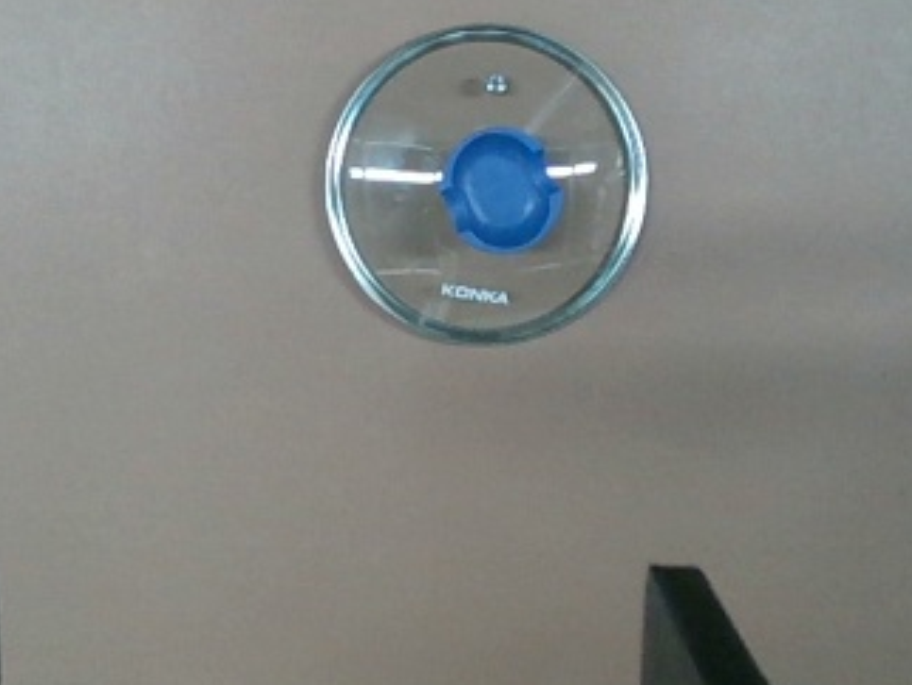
Q: For a straight-on approach to the blue knob seen at column 505, row 202, what lateral and vertical repositioning does the gripper need first? Use a full sentence.
A: The gripper is lined up with the blue knob seen at column 505, row 202 once it moves 0.066 meters to the right and 0.034 meters up.
Q: Along the gripper's pointing direction, would the blue knob seen at column 505, row 202 lie beyond a 0.2 meters advance? True or false?
A: True.
